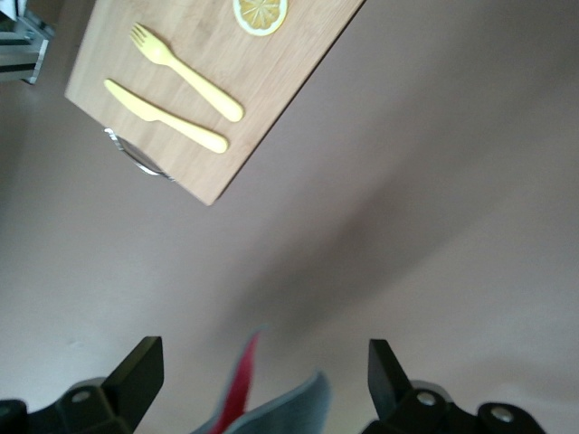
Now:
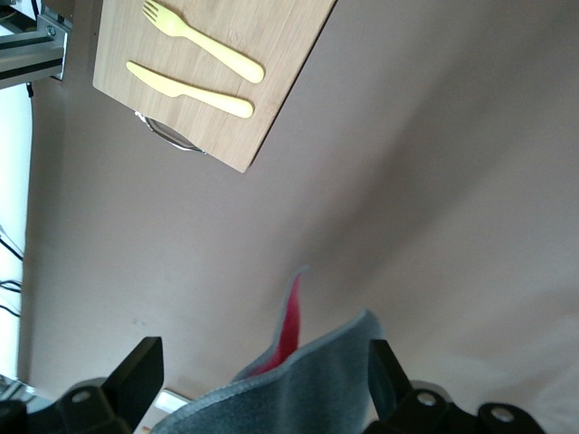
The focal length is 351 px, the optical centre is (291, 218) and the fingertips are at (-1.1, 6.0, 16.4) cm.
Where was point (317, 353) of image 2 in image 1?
[261, 420]
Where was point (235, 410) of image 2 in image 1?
out of view
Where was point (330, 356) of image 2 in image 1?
[273, 423]
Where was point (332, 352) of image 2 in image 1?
[276, 418]
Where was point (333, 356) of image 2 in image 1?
[276, 423]
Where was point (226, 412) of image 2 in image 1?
out of view
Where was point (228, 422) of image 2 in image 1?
out of view
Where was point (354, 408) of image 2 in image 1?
out of view
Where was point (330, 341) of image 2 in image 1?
[276, 407]
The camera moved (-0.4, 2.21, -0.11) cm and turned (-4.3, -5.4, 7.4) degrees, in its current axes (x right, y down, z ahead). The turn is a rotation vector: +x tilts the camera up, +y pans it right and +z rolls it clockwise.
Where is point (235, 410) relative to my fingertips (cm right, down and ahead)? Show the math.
In image 1: out of view, so can't triangulate
Estimated depth ≈ 15.6 cm
Right of the camera = (x - centre x) × depth / focal length = (235 - 291) × 15.6 / 351 = -2.5 cm
Down from the camera = (y - centre y) × depth / focal length = (410 - 218) × 15.6 / 351 = 8.5 cm
Offset = (right, down, depth) - fingertips = (-2.5, 8.5, 15.6) - (-1.1, 6.0, 16.4) = (-1.4, 2.5, -0.8) cm
If I closed now, would that point be between the fingertips? no
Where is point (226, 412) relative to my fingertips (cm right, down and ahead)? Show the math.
In image 1: out of view, so can't triangulate
Estimated depth ≈ 15.3 cm
Right of the camera ≈ -2.9 cm
Down from the camera ≈ 8.6 cm
Offset = (right, down, depth) - fingertips = (-2.9, 8.6, 15.3) - (-1.1, 6.0, 16.4) = (-1.8, 2.6, -1.1) cm
If I closed now, would that point be between the fingertips? no
